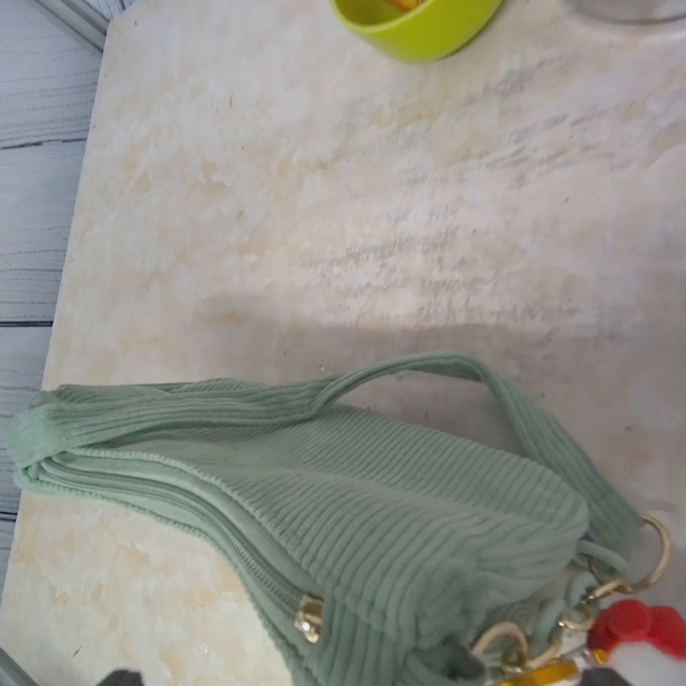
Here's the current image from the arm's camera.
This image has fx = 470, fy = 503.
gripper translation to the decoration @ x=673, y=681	Right by 10 centimeters; down by 5 centimeters; forward by 3 centimeters.
